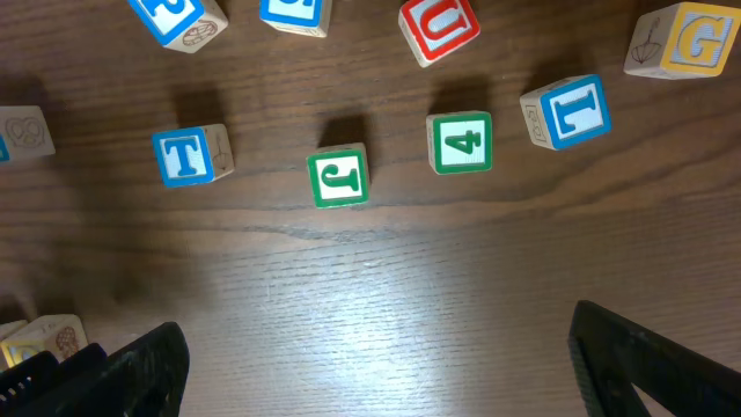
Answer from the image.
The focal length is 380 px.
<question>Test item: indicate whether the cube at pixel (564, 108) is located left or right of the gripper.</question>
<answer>right</answer>
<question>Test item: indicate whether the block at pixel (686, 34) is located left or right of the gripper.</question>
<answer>right</answer>
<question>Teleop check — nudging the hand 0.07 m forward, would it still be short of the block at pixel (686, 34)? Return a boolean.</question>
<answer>True</answer>
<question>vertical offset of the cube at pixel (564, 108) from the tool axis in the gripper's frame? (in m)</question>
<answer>up: 0.038</answer>
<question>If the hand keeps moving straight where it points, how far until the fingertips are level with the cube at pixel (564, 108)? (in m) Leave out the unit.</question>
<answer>0.122</answer>
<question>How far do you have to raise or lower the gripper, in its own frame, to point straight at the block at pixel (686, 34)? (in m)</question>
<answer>up: 0.072</answer>
